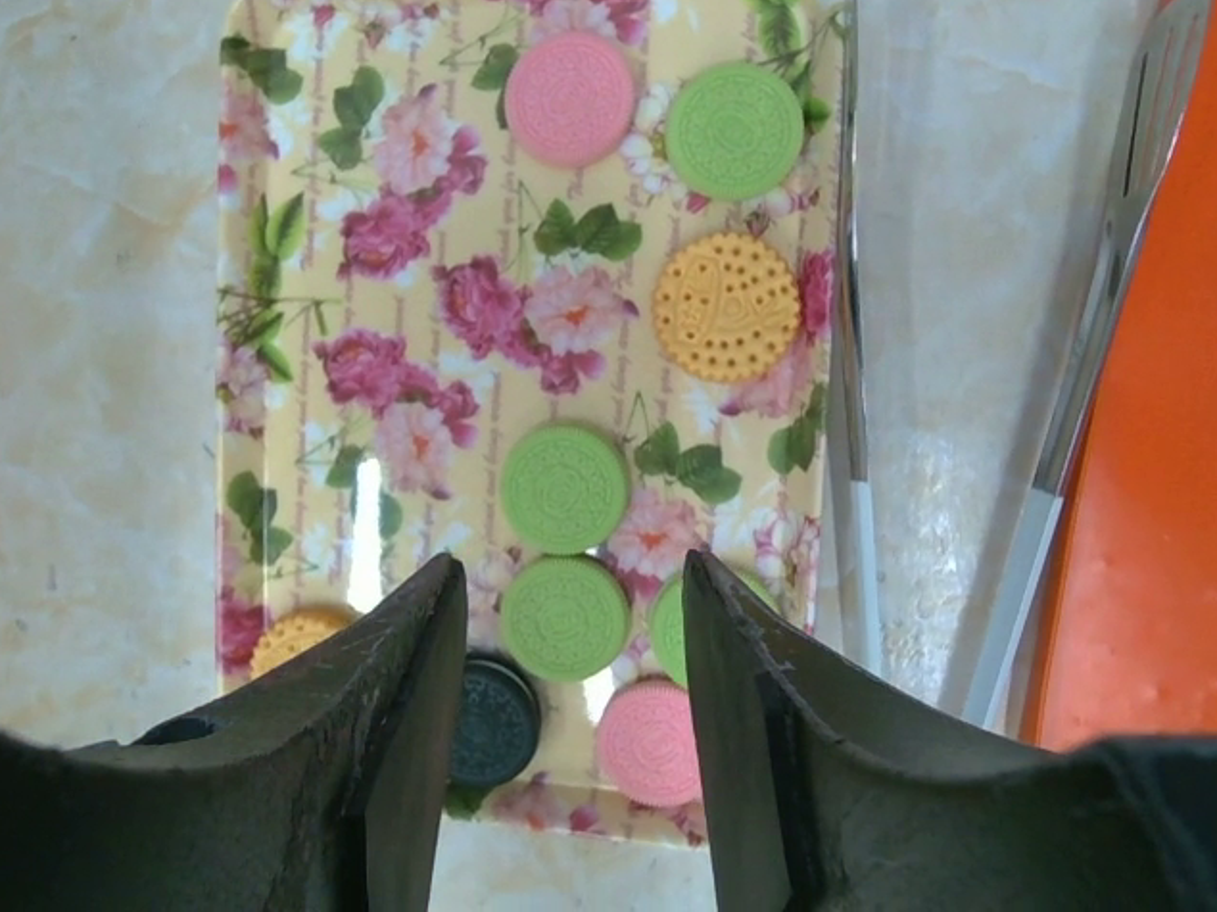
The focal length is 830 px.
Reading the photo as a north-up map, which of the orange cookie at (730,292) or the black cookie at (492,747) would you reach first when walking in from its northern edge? the orange cookie
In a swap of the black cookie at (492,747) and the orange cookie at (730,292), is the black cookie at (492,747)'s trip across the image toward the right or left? right
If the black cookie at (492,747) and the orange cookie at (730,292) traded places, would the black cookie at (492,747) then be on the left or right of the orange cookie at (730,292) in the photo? right
